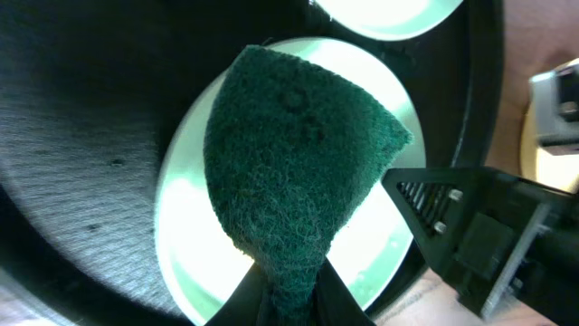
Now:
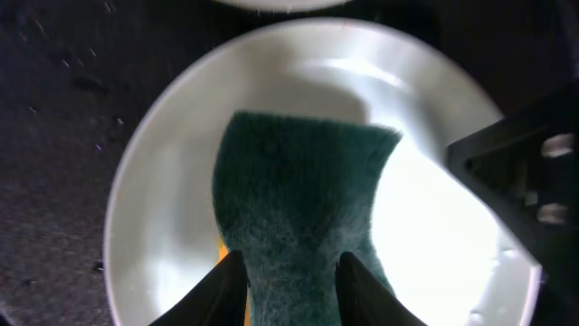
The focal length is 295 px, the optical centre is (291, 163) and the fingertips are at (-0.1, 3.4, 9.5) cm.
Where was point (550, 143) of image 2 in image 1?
[455, 192]
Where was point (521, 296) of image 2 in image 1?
[391, 267]
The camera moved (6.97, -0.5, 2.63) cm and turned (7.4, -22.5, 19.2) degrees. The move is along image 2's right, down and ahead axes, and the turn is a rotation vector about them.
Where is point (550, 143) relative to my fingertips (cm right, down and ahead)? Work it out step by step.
Same point in image 1: (455, 192)
Lens distortion: small
Corrected for the turn = (455, 192) rotated by (-7.4, 22.5, -19.2) degrees = (673, 146)
Disparity in x = 673 - 550 = 123 px
Pixels from centre = 673 - 291 = 382 px
Depth = (focal length * move right - pixels from centre * move ahead) / disparity = (295 * 6.97 - 382 * 2.63) / 123 = (2056.15 - 1004.66) / 123 = 1051.49 / 123 = 8.5 cm
Right of the camera = (x - centre x) * depth / focal length = (550 - 291) * 8.5 / 295 = 7.5 cm
Down from the camera = (y - centre y) * depth / focal length = (143 - 163) * 8.5 / 295 = -0.6 cm
Offset = (right, down, depth) - fingertips = (7.5, -0.6, 8.5) - (-0.1, 3.4, 9.5) = (7.6, -4.0, -1.0) cm
Would closing now pinch that exact spot? no
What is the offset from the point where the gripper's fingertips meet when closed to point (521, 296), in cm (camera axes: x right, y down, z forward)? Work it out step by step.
Same point in image 1: (391, 267)
Lens distortion: small
Corrected for the turn = (391, 267) rotated by (-7.4, 22.5, -19.2) degrees = (612, 273)
Disparity in x = 612 - 521 = 91 px
Pixels from centre = 612 - 291 = 321 px
Depth = (focal length * move right - pixels from centre * move ahead) / disparity = (295 * 6.97 - 321 * 2.63) / 91 = (2056.15 - 844.23) / 91 = 1211.92 / 91 = 13.3 cm
Right of the camera ~ 10.5 cm
Down from the camera ~ 6.1 cm
Offset = (right, down, depth) - fingertips = (10.5, 6.1, 13.3) - (-0.1, 3.4, 9.5) = (10.6, 2.7, 3.8) cm
Would closing now pinch that exact spot? no
